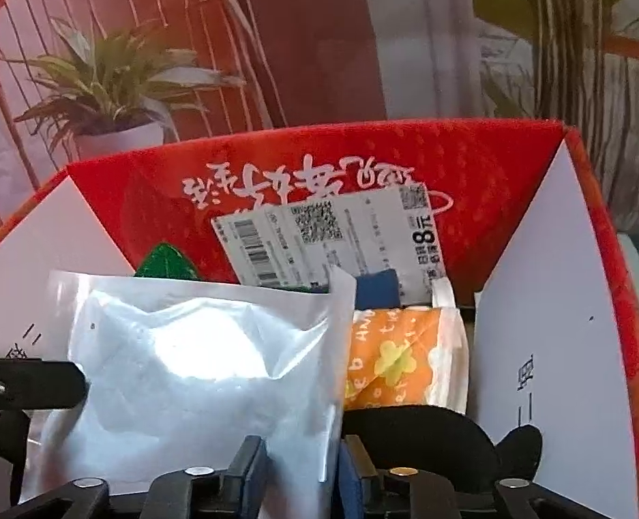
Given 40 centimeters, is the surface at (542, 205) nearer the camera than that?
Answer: yes
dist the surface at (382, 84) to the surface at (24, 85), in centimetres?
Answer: 45.7 centimeters
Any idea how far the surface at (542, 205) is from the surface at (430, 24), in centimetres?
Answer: 26.3 centimeters
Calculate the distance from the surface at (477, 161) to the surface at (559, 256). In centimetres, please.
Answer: 7.3 centimeters
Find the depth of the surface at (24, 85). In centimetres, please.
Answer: 56.1 centimeters
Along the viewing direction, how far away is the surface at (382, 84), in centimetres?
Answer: 46.3 centimeters
